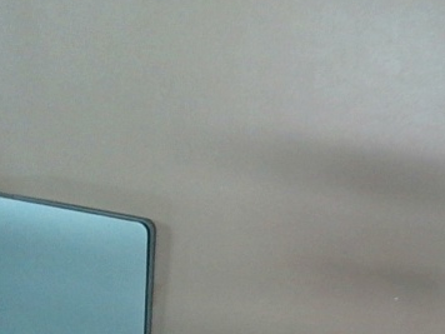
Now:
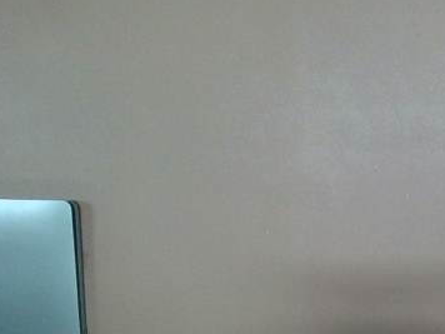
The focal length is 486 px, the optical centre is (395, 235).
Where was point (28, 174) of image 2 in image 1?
[92, 175]
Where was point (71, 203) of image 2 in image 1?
[147, 225]
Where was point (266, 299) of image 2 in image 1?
out of view
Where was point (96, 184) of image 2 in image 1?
[182, 202]
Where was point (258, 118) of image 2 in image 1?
[413, 153]
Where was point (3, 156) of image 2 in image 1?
[61, 147]
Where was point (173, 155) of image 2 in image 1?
[290, 182]
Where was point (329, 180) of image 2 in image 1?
out of view
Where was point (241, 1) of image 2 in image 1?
out of view
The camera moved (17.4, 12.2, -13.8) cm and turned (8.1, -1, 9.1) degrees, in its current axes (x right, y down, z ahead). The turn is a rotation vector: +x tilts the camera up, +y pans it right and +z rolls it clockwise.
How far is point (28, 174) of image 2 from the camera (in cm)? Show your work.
In image 1: (92, 175)
Lens distortion: too large to triangulate
Depth by eye ~ 56.8 cm
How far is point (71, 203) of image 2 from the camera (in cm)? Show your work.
In image 1: (147, 225)
Lens distortion: small
Without the rotation = (147, 225) rotated by (-8.1, 1, -9.1) degrees = (161, 333)
Shift in y = 333 - 203 = 130 px
Pixels from centre = 333 - 235 = 98 px
Depth = (focal length * move down - pixels from centre * move ahead) / shift = (486 * 12.2 - 98 * (-13.8)) / 130 = (5929.2 - (-1352.4)) / 130 = 7281.6 / 130 = 56.0 cm
